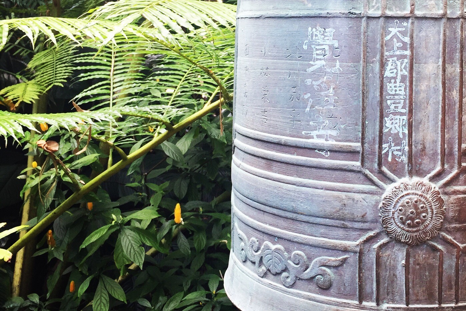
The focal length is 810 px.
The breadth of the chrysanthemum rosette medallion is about 12 cm.
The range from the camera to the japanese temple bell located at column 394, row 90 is 149 cm.
